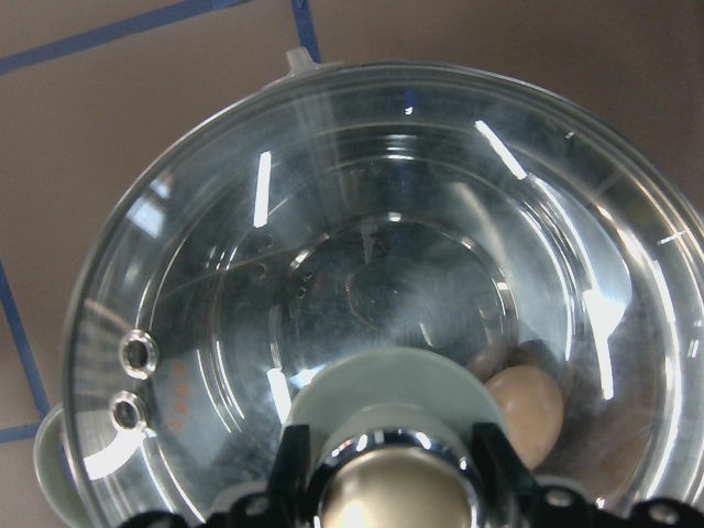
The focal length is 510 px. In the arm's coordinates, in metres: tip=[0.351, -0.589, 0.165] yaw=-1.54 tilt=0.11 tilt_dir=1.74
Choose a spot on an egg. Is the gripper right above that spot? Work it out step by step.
Egg: pixel (526, 395)
Spot straight below the gripper: (393, 451)
Gap right in the image ≈ 0.056 m
Gap up in the image ≈ -0.008 m, after correcting for the viewing angle (in raw pixels, the point is above the landing spot)
Image right, in the arm's axes = (cos(yaw), sin(yaw)) = (cos(-1.54), sin(-1.54)) = (0.031, -1.000)
Image up, in the arm's axes = (-sin(yaw), cos(yaw)) = (1.000, 0.031)
Move = gap right * image right + gap up * image up = 0.056 * (0.031, -1.000) + (-0.008) * (1.000, 0.031) = (-0.006, -0.056) m
New position = tip + move = (0.351, -0.589) + (-0.006, -0.056) = (0.345, -0.645) m
Length of the move = sqrt((-0.006)^2 + (-0.056)^2) = 0.056 m
Lined up (within 0.02 m)? 0.056 >= 0.02, so no
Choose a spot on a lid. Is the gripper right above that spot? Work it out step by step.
Lid: pixel (336, 255)
Spot straight below the gripper: (393, 451)
Gap right in the image ≈ -0.027 m
Gap up in the image ≈ 0.055 m
Image right, in the arm's axes = (cos(yaw), sin(yaw)) = (cos(-1.54), sin(-1.54)) = (0.031, -1.000)
Image up, in the arm's axes = (-sin(yaw), cos(yaw)) = (1.000, 0.031)
Move = gap right * image right + gap up * image up = -0.027 * (0.031, -1.000) + 0.055 * (1.000, 0.031) = (0.054, 0.029) m
New position = tip + move = (0.351, -0.589) + (0.054, 0.029) = (0.405, -0.560) m
Length of the move = sqrt(0.054^2 + 0.029^2) = 0.061 m
Lined up (within 0.02 m)? 0.061 >= 0.02, so no
